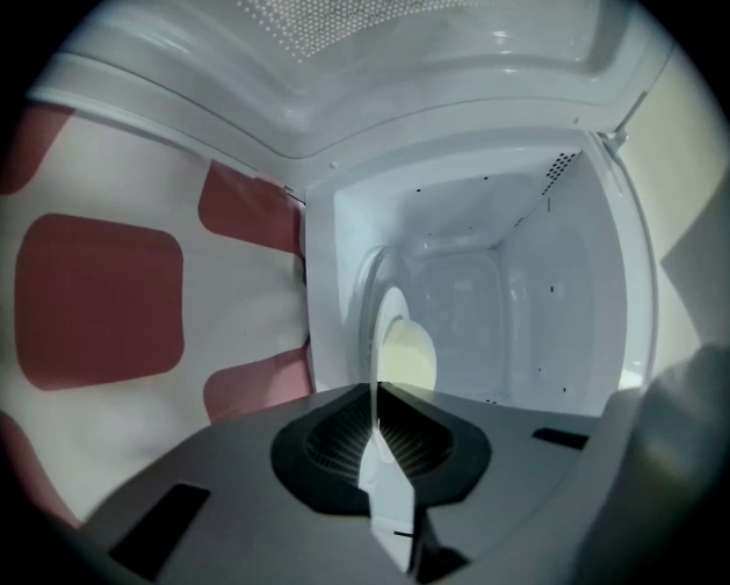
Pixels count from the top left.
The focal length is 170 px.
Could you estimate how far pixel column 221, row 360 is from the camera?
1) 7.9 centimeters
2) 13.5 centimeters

1) 7.9 centimeters

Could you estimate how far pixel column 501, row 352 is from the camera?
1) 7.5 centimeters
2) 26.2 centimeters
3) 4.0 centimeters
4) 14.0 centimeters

2) 26.2 centimeters

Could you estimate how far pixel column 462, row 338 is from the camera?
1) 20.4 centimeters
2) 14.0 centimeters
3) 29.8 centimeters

3) 29.8 centimeters

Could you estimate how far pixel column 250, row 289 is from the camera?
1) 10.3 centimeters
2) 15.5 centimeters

1) 10.3 centimeters

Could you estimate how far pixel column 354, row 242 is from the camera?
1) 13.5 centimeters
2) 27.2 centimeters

1) 13.5 centimeters

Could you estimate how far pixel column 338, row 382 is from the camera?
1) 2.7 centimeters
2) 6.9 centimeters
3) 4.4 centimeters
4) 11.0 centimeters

4) 11.0 centimeters

